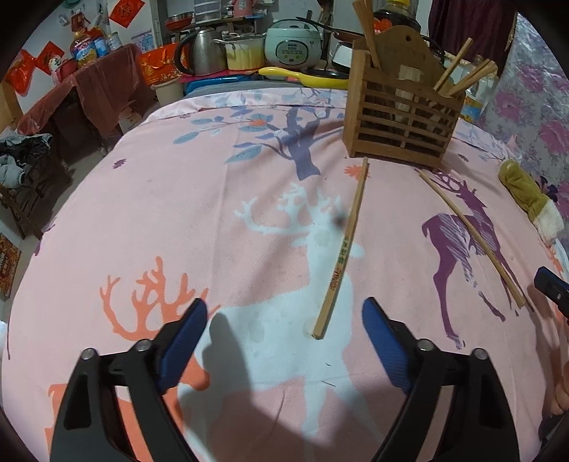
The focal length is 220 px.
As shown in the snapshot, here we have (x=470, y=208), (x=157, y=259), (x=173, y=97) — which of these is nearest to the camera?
(x=157, y=259)

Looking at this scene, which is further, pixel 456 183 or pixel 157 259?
pixel 456 183

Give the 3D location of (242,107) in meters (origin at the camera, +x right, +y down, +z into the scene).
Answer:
(-0.081, -0.254, 0.349)

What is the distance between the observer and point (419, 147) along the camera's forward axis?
23.3 cm

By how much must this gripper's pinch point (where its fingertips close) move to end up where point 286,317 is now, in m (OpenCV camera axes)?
(0.001, 0.012, 0.000)

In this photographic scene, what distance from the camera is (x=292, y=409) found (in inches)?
3.78

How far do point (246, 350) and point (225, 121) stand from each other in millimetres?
329

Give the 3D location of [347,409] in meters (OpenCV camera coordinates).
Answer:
(0.036, 0.097, 0.096)

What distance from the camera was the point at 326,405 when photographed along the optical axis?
9.8cm

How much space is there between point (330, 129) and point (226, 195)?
19.7 cm

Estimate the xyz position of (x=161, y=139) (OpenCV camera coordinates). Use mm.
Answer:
(-195, -162, 278)

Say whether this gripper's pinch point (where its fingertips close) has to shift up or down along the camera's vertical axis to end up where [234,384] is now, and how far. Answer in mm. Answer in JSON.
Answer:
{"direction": "down", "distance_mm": 47}

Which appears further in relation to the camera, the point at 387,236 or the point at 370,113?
the point at 370,113

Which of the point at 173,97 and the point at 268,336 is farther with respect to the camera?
the point at 173,97

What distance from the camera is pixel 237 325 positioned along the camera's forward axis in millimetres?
126

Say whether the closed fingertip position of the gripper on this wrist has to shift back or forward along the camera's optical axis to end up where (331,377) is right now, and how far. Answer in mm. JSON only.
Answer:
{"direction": "back", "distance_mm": 22}

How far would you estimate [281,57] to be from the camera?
58.0cm

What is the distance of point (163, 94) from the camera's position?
1274mm

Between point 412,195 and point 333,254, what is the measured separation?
0.132m

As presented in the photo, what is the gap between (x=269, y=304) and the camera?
136mm

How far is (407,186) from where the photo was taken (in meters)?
0.220

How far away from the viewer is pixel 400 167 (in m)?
0.244

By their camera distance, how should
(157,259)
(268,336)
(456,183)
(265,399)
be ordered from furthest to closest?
(456,183), (157,259), (268,336), (265,399)

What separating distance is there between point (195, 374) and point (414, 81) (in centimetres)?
33.1

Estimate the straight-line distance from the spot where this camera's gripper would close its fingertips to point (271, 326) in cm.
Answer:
1.9

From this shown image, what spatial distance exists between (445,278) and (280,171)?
190 mm

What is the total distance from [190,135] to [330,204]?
238 millimetres
